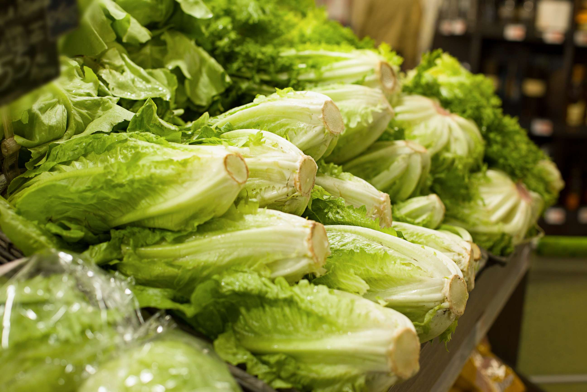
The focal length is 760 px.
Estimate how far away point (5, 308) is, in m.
0.614
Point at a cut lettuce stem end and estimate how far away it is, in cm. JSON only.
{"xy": [404, 353], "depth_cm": 69.7}
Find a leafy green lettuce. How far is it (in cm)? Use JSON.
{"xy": [126, 185], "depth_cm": 71.5}
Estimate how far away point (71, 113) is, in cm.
85.5
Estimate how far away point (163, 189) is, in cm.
71.9
